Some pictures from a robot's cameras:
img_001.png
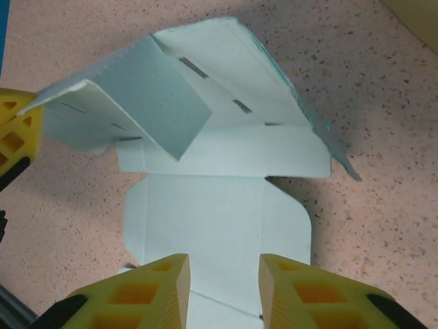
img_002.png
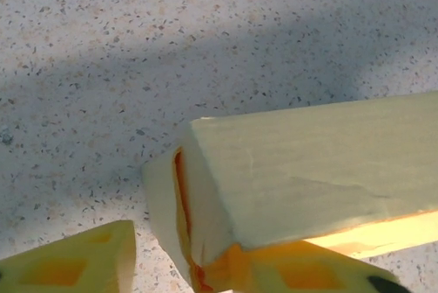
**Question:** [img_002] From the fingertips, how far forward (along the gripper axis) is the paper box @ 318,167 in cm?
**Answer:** 0.8cm

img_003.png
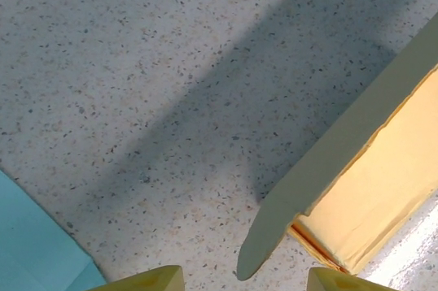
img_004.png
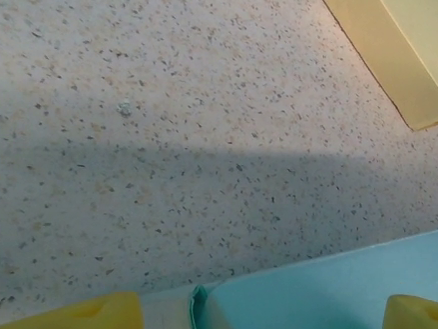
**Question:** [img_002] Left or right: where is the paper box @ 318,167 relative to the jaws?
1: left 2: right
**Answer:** 2: right

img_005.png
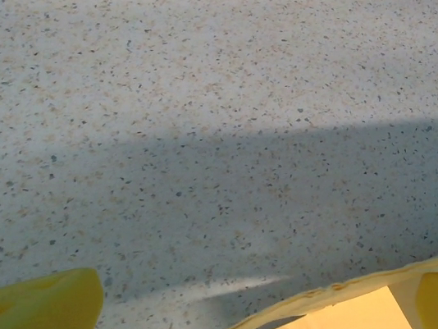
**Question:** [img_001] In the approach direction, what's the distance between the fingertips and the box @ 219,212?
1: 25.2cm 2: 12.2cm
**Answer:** 2: 12.2cm

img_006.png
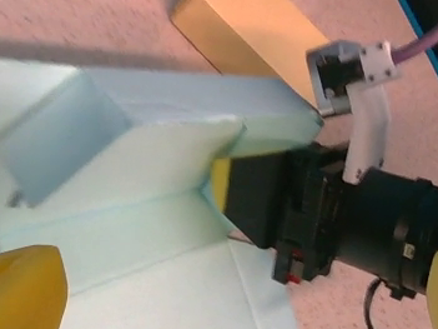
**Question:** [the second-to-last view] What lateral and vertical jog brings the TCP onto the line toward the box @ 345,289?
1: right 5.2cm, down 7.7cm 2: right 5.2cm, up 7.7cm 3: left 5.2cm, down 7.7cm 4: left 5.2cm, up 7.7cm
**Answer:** 1: right 5.2cm, down 7.7cm

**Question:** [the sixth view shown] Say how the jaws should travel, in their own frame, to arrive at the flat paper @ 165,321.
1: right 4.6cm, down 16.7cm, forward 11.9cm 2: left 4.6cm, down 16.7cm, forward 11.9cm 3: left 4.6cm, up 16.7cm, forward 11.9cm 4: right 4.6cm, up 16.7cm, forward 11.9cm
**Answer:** 2: left 4.6cm, down 16.7cm, forward 11.9cm

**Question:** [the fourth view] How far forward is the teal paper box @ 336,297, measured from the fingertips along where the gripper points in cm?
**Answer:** 1.3cm

